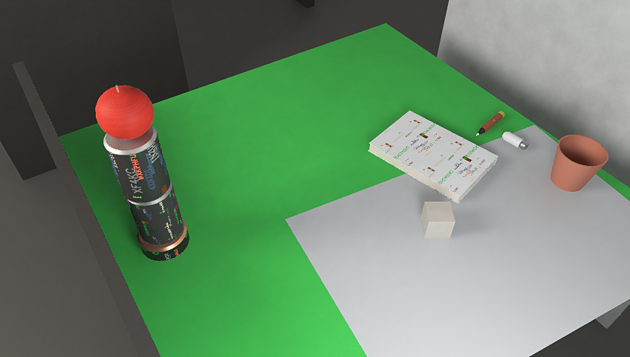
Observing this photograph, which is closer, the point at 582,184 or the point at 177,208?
the point at 177,208

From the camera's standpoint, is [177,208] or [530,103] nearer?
[177,208]

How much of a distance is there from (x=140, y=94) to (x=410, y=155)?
0.56 m

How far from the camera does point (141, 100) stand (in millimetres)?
679

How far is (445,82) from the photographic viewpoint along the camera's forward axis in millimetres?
1255

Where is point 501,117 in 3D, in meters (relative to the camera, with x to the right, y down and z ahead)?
(0.426, -0.140, 1.144)

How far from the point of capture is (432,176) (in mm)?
994

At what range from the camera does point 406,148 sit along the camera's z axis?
1.05 metres

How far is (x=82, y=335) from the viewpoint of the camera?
4.984 feet

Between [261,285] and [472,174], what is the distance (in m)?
0.47

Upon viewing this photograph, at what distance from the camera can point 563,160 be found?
3.138 ft

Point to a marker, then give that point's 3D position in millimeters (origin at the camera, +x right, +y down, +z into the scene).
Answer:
(491, 123), at (394, -124, 1123)

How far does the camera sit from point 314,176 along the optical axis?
1021 mm

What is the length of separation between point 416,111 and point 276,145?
342mm

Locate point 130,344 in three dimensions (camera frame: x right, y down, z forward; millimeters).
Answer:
(-552, 496, 1501)

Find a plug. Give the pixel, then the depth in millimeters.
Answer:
[515, 140], 1079 millimeters

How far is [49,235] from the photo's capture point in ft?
5.84

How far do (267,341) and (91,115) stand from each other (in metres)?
1.50

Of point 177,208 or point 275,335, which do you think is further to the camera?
point 177,208

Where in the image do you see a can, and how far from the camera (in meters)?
(139,166), 0.717 meters

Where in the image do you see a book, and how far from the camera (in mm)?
[433,155], 1035 mm
